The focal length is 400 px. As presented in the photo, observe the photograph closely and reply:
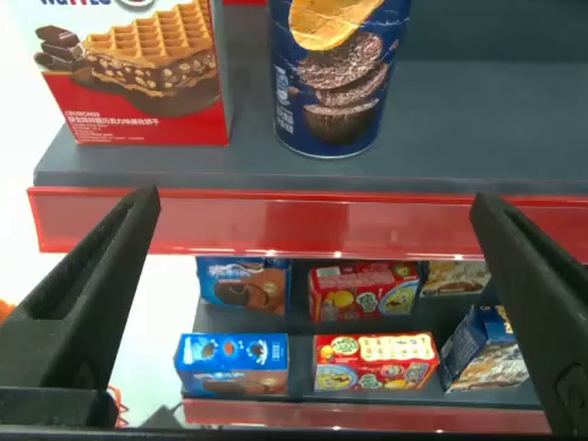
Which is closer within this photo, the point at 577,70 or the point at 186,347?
the point at 577,70

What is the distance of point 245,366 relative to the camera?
0.472 meters

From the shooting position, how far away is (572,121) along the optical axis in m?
0.262

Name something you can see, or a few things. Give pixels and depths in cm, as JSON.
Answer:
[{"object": "blue can", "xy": [335, 74], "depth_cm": 20.2}]

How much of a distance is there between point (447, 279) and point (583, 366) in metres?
0.544

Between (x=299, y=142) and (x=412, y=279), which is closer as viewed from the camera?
(x=299, y=142)

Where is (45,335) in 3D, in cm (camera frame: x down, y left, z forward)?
(2.1, 4.6, 7.2)

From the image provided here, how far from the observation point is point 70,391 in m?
0.062

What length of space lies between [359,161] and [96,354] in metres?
0.184

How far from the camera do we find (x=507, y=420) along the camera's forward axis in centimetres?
51.8

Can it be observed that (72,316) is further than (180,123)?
No

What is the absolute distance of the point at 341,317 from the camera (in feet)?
1.937

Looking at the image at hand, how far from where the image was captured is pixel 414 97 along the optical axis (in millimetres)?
278

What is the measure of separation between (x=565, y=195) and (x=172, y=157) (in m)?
0.228

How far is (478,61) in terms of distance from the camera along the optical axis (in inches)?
12.12

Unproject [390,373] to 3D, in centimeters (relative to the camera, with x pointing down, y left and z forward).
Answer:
(19.1, -12.0, 49.9)

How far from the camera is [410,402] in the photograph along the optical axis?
0.526 m
